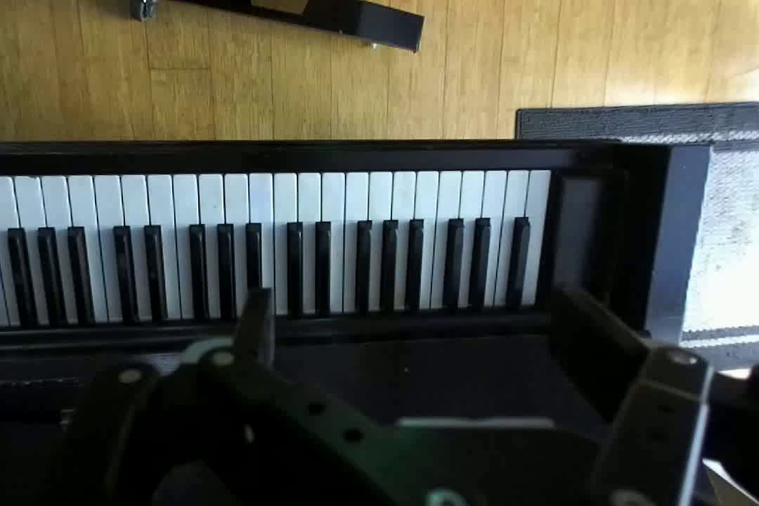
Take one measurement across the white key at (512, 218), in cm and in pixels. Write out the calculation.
Real size ≈ 14.4 cm
Edges: (501, 306), (518, 171)
Apparent size = √((518 - 501)² + (306 - 171)²) = 136 px
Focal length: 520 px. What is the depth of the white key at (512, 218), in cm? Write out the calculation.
Distance from the camera = focal length · real size / apparent size = 520 · 14.4 / 136 = 55.1 cm
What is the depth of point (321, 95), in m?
1.196
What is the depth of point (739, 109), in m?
1.317
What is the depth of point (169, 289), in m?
0.511
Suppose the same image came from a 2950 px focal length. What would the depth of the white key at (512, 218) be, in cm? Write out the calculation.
Distance from the camera = focal length · real size / apparent size = 2950 · 14.4 / 136 = 312.4 cm
